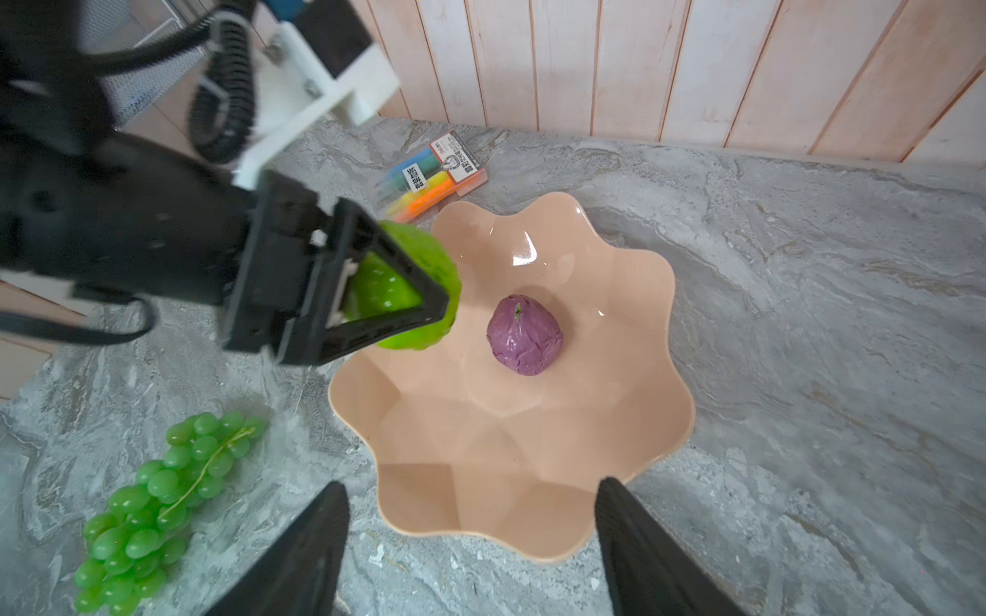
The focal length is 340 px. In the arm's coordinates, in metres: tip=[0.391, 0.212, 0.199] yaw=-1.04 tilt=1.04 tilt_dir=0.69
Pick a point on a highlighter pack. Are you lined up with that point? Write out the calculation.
Highlighter pack: at (432, 181)
Going straight down, the gripper lands at: (527, 512)
Error right in the image ≈ -0.084 m
Error up in the image ≈ 0.324 m
Image right, in the arm's axes = (cos(yaw), sin(yaw)) = (cos(-1.04), sin(-1.04)) = (0.506, -0.862)
Image up, in the arm's axes = (-sin(yaw), cos(yaw)) = (0.862, 0.506)
Move = error right × image right + error up × image up = -0.084 × (0.506, -0.862) + 0.324 × (0.862, 0.506) = (0.237, 0.236) m
New position = tip + move = (0.391, 0.212) + (0.237, 0.236) = (0.628, 0.448) m
Distance to move = √(0.237² + 0.236²) = 0.334 m
Lined up (within 0.02 m)? 0.334 ≥ 0.02, so no
